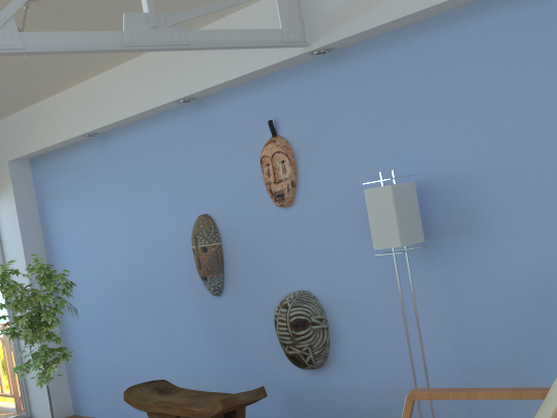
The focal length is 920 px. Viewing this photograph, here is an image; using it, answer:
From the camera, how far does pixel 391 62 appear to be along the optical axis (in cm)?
467

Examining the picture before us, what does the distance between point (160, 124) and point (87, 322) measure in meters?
1.97

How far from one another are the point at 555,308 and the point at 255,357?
2122 millimetres

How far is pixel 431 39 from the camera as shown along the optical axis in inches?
176

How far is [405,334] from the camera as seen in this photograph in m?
4.82

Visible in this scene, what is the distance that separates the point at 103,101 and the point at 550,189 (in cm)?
327

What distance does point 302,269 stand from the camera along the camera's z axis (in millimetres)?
5323

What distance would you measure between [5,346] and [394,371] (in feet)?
13.4

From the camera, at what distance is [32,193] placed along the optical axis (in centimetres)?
758

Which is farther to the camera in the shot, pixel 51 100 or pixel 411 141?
pixel 51 100

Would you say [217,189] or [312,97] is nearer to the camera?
[312,97]

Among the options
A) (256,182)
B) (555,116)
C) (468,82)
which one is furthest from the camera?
(256,182)

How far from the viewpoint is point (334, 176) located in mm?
5050

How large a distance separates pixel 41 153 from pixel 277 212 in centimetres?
276

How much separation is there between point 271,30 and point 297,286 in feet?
5.02

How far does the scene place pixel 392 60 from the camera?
467cm

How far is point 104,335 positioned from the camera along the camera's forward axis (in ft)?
23.1

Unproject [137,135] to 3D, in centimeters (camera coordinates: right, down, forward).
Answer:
(-98, -52, 637)

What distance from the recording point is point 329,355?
17.2ft

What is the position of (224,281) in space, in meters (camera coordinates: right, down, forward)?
(-0.35, 0.47, 5.86)

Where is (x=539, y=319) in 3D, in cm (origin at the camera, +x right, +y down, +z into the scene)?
(117, 50, 424)

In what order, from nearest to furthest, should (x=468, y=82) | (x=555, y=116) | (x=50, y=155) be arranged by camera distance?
(x=555, y=116), (x=468, y=82), (x=50, y=155)
